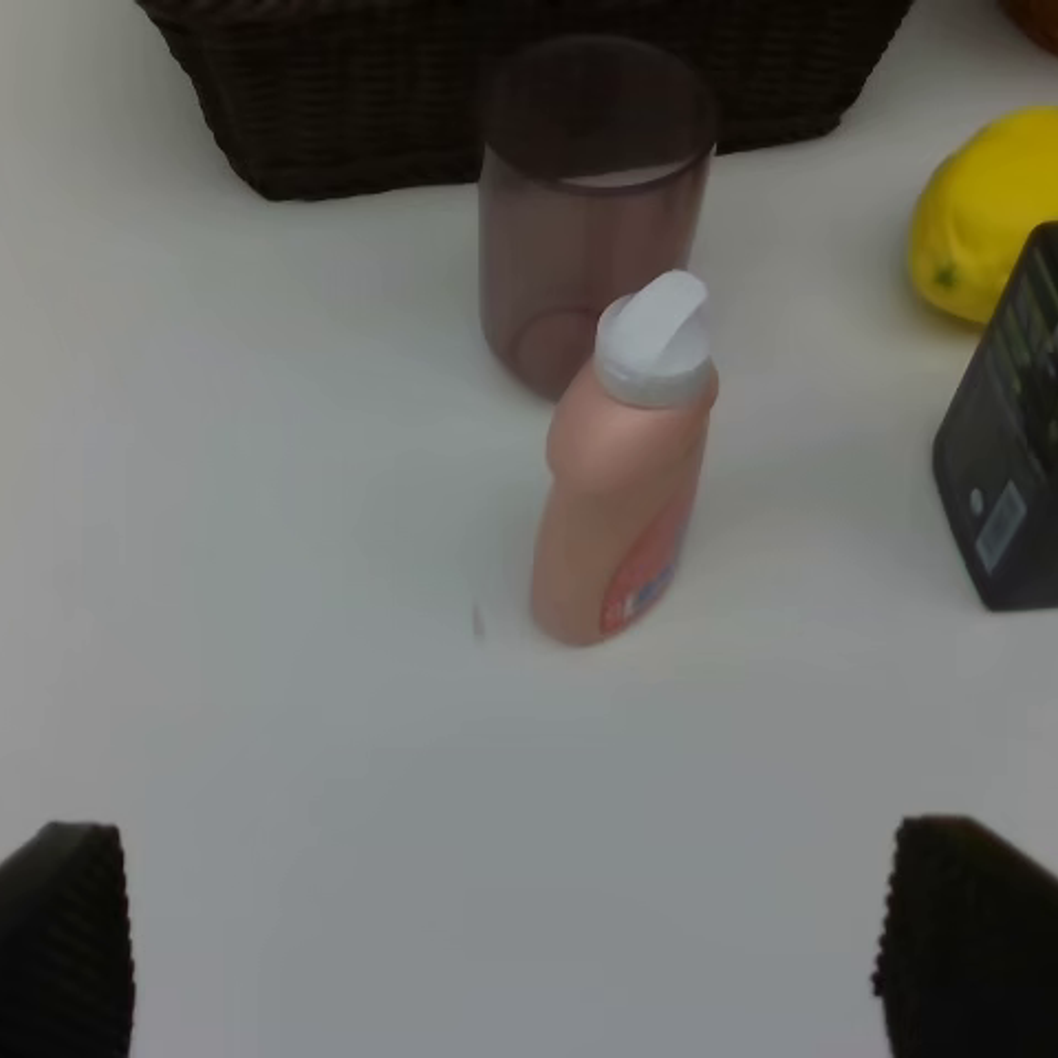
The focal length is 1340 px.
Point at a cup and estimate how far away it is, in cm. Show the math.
Position in the image: (598, 122)
Edges: (480, 212), (696, 223)
Span in pixels = sqrt((696 - 480)**2 + (223 - 212)**2) = 216 px
True span ~ 5.7 cm
Distance = focal length * true span / span in pixels = 1340 * 5.7 / 216 = 35.4 cm
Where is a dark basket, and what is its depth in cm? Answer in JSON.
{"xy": [333, 98], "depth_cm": 41.3}
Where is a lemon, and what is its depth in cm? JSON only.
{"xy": [1043, 164], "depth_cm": 38.5}
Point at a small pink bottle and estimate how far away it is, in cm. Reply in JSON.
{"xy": [627, 441], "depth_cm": 29.9}
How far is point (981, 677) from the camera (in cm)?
35.4
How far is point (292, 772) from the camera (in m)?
0.332
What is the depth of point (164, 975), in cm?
30.3
